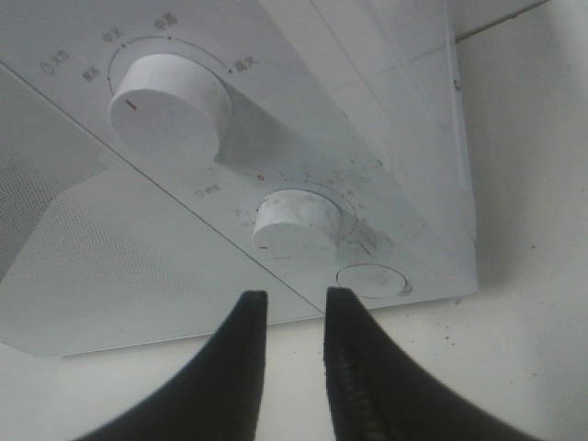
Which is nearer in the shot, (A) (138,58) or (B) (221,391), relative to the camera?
(B) (221,391)

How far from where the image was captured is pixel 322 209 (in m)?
0.18

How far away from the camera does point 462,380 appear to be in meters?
0.23

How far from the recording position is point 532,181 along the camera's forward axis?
0.895 feet

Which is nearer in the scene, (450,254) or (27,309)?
(450,254)

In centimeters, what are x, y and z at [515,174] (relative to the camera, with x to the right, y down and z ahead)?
(13.6, -1.8, 28.2)

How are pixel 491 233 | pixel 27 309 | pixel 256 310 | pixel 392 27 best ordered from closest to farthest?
pixel 256 310 < pixel 392 27 < pixel 491 233 < pixel 27 309

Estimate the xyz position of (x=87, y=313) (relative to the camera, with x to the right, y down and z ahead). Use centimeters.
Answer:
(-15.1, 8.1, 33.8)

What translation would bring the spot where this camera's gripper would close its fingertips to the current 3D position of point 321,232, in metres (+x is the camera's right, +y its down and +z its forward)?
(0.010, -0.020, 0.059)

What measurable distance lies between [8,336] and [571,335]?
43.5cm

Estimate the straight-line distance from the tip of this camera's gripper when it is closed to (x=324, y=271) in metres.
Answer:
0.12

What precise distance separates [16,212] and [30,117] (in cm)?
8.2

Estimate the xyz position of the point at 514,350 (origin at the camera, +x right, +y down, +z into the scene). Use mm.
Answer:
(106, 71, 222)

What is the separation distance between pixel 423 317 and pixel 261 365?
0.18 metres

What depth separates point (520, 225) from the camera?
0.26 metres

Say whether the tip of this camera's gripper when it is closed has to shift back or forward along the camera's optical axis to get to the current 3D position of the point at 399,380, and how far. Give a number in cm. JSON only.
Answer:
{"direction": "back", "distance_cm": 4.5}

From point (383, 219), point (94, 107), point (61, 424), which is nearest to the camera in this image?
point (94, 107)

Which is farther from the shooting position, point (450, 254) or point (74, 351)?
point (74, 351)

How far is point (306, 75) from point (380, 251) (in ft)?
0.33

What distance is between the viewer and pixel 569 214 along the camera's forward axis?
248 millimetres

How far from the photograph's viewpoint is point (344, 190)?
0.18 meters

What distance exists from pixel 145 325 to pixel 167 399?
0.29 meters

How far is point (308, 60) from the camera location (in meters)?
0.14

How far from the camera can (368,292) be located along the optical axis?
0.25 metres

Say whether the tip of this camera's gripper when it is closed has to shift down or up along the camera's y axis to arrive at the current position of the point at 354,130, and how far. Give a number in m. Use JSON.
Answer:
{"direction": "up", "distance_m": 0.056}

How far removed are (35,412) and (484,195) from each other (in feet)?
1.46

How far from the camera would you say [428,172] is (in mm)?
212
